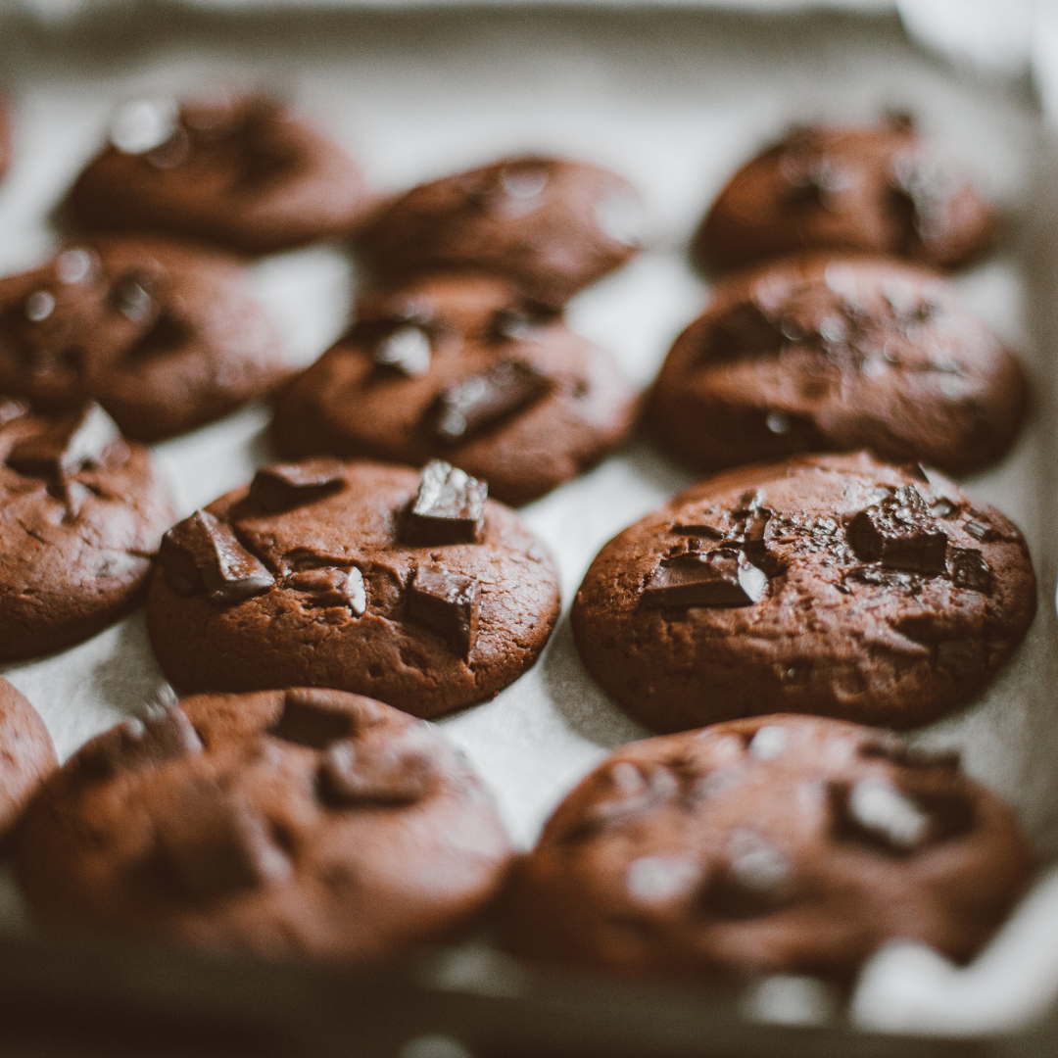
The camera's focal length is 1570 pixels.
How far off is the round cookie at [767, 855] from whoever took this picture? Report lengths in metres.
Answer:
About 0.218 metres from the camera.
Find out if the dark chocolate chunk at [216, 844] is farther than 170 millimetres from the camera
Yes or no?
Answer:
Yes
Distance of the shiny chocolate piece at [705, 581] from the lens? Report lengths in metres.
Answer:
I'd estimate 0.268 metres.
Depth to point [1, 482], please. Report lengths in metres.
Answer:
The camera is 0.296 metres from point [1, 482].
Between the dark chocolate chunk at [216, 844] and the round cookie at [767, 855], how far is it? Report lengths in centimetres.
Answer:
That's roughly 7.8 centimetres.
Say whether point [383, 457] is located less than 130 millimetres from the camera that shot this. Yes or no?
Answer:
No
